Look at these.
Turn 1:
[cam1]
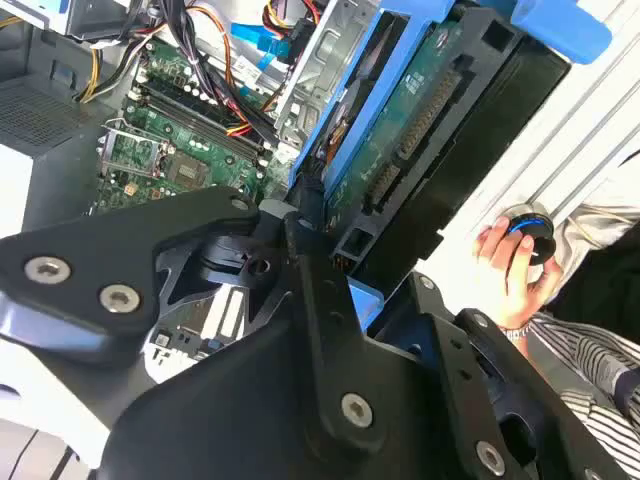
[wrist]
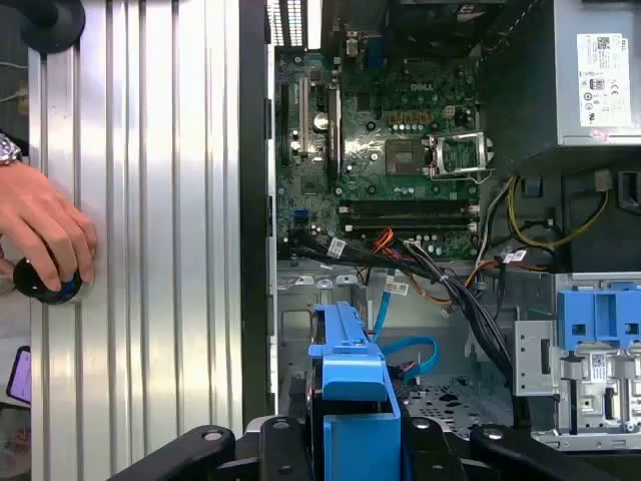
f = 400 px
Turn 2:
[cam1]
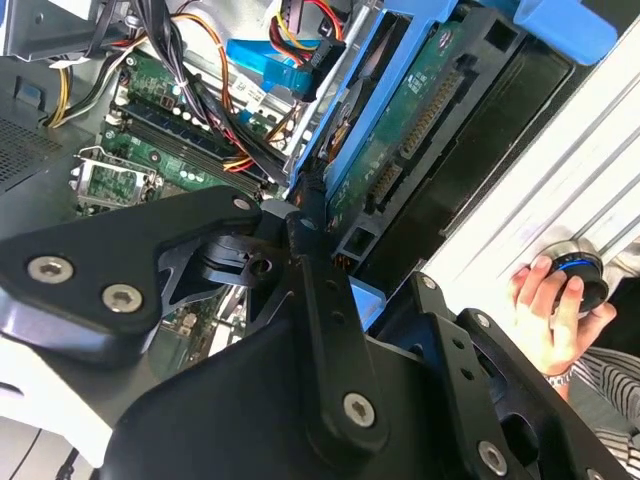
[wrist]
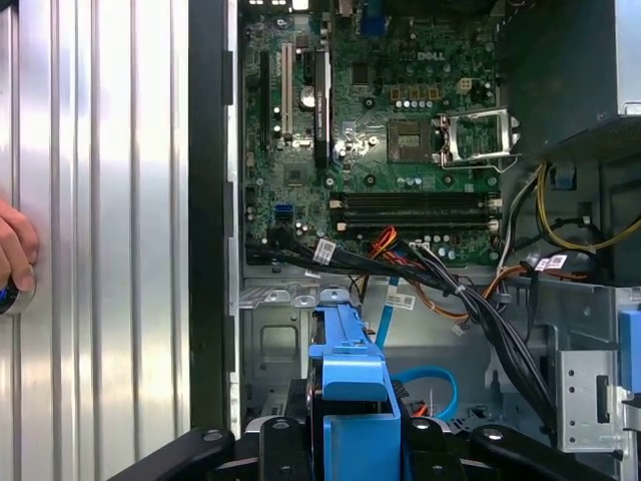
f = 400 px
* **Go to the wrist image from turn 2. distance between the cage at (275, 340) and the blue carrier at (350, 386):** 284 millimeters.
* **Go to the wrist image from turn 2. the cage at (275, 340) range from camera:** 388 millimeters.
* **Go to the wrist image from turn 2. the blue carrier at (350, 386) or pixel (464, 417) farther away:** Pixel (464, 417).
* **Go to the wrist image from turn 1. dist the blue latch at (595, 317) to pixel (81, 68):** 595 millimeters.
